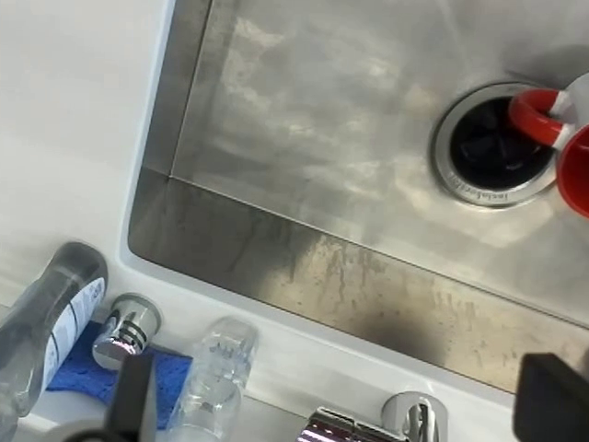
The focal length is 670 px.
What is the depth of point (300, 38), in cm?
58.4
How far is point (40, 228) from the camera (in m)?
0.55
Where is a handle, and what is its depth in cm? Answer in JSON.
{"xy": [536, 104], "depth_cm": 51.5}
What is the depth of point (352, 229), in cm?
68.3
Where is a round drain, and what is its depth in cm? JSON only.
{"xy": [490, 164], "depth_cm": 61.4}
